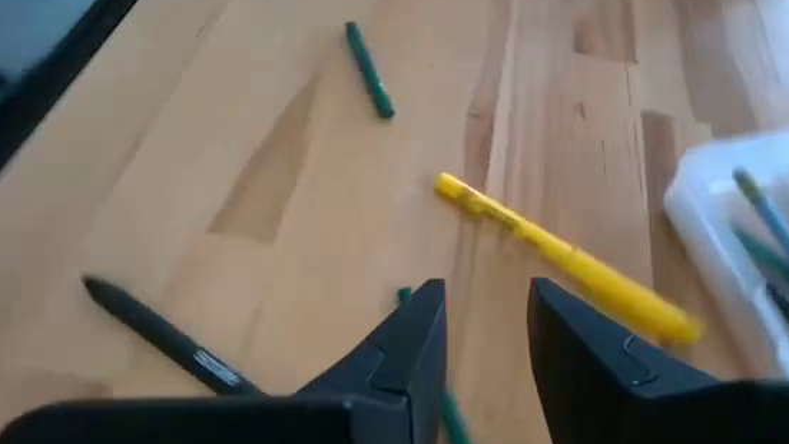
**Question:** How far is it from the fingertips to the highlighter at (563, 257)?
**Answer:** around 0.115 m

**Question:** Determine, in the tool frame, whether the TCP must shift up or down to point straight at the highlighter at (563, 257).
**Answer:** down

